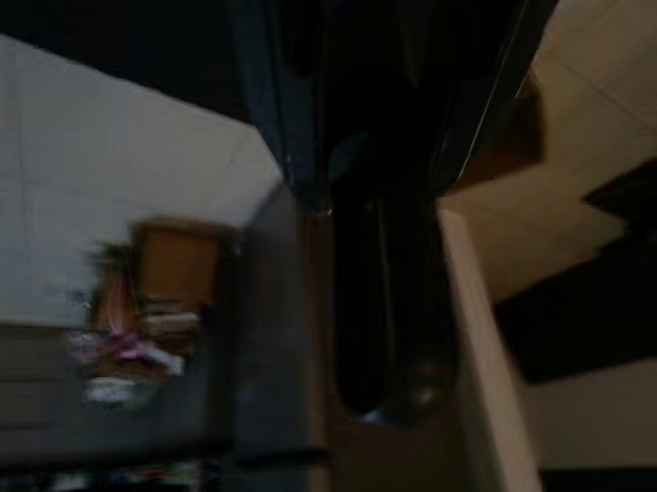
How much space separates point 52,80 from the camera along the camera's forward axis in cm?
98.2

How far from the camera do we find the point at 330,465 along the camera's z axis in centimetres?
94.5

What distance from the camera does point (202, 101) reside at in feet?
3.476

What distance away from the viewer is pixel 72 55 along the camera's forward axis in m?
0.937
